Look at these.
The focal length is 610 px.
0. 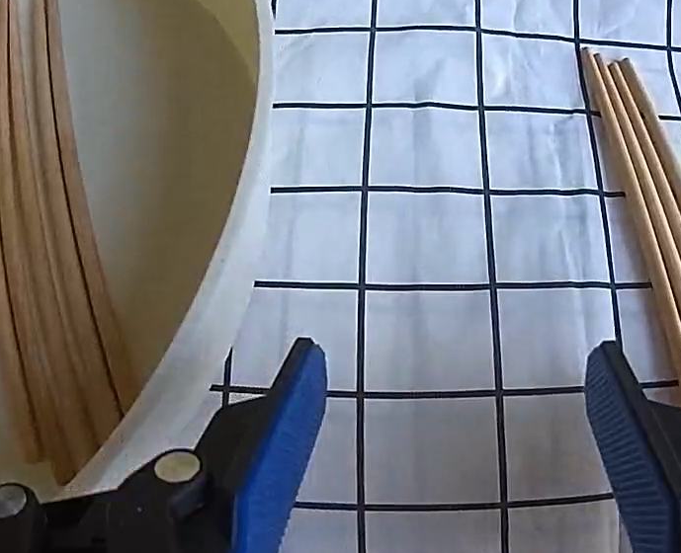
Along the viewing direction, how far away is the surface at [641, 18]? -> 0.237 m.
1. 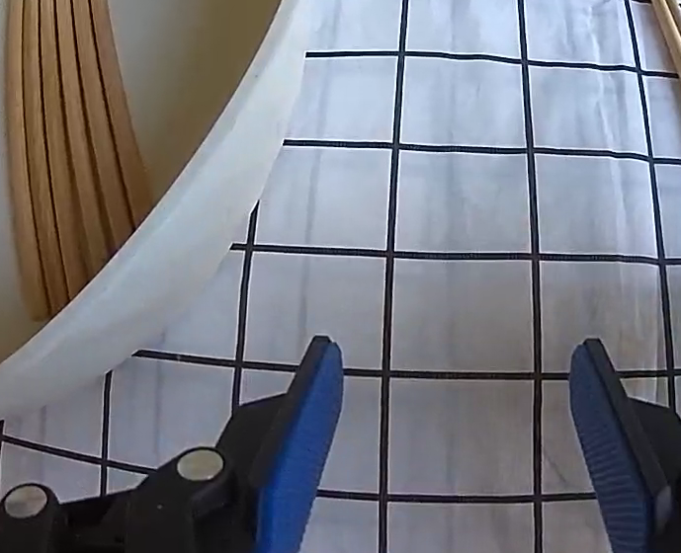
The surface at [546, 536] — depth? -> 0.168 m.
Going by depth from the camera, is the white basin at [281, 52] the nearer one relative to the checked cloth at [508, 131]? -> Yes.
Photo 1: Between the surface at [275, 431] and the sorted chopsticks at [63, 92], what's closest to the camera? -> The surface at [275, 431].
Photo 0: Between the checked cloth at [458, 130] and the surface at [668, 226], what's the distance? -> 0.094 m.
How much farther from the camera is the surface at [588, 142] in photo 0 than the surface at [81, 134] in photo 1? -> 0.039 m.
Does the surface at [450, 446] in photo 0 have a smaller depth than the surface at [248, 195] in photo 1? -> No.
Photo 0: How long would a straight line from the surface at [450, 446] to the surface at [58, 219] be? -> 0.160 m.
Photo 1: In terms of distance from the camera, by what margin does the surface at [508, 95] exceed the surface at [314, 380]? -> 0.098 m.
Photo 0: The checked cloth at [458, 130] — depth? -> 0.237 m.
